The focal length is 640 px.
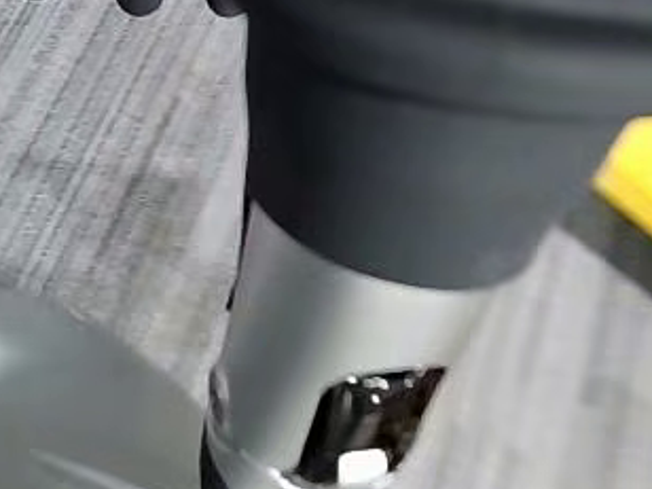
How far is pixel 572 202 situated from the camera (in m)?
0.073

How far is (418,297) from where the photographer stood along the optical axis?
0.073 m

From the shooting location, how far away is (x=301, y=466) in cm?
9.3

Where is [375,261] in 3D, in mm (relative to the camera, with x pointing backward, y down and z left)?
(-70, 2, -5)

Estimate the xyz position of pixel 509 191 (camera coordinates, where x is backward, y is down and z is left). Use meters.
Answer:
(-0.064, -0.005, -0.017)

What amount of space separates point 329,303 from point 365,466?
3.1 cm

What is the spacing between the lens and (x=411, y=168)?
0.062m

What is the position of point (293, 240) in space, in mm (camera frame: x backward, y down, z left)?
(-72, -1, 4)

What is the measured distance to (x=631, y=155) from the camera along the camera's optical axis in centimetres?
61.2

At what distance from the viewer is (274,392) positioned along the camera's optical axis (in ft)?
0.287

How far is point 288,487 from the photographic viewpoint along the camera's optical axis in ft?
0.315

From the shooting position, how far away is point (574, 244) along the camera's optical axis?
89.3 cm

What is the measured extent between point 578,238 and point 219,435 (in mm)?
867

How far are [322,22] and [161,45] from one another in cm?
56.0

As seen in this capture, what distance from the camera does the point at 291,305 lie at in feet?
0.255

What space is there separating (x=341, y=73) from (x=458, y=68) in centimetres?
1.0
